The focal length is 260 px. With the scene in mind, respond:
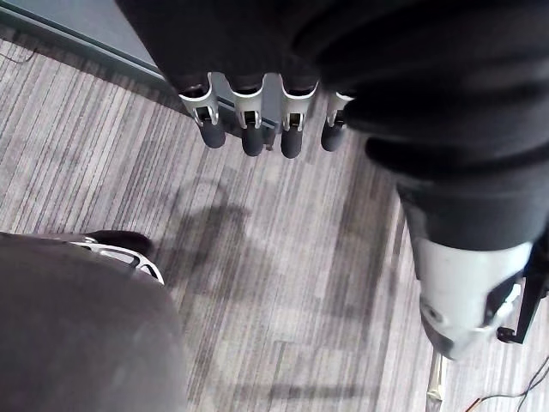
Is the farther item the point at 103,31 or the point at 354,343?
the point at 354,343

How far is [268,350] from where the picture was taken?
2.022 feet

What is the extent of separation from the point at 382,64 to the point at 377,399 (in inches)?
35.10

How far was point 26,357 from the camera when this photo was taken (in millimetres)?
106

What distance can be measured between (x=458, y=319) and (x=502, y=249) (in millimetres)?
40

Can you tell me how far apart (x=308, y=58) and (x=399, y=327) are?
0.855 metres

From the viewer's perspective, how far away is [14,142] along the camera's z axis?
46.4 cm

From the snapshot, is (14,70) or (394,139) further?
(14,70)

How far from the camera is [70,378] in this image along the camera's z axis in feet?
0.373

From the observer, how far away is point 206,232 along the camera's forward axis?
22.84 inches

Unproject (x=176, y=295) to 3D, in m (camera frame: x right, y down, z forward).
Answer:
(-0.223, 0.173, 0.550)

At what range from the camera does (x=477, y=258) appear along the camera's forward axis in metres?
0.076

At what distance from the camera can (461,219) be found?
6.7cm

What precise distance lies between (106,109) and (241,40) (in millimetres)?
588

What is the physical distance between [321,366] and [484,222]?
2.339 feet

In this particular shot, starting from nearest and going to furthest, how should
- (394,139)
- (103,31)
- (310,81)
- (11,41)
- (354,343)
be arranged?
(394,139) → (310,81) → (103,31) → (11,41) → (354,343)

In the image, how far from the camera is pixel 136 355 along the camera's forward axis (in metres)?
0.153

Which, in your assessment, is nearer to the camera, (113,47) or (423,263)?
(423,263)

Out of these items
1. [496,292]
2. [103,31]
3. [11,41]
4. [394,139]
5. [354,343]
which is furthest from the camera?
[354,343]

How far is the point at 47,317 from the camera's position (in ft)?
0.413

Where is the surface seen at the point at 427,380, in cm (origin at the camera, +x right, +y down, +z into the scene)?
(43.9, 50.4, 78.7)

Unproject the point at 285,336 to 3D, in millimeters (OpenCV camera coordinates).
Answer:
(7, 299, 632)

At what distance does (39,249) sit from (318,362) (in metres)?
0.657
